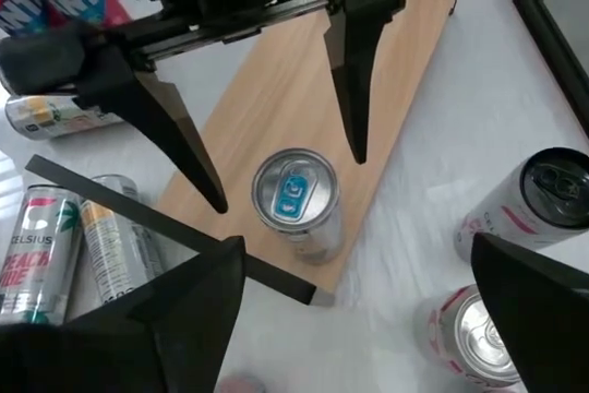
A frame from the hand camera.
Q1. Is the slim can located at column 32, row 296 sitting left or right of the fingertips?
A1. Left.

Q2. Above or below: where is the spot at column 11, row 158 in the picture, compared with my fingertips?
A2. Above.

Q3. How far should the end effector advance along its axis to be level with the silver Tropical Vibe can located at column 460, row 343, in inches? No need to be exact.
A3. 3 inches.

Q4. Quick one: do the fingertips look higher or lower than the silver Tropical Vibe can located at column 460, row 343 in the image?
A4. Higher.

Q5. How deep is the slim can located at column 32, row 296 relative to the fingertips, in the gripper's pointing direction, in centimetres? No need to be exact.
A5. 18 centimetres.

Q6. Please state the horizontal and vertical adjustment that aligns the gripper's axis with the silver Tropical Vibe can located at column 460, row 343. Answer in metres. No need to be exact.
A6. 0.08 metres to the right; 0.11 metres down.

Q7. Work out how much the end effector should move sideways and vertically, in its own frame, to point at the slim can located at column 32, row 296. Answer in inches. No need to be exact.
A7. 11 inches to the left; 6 inches down.

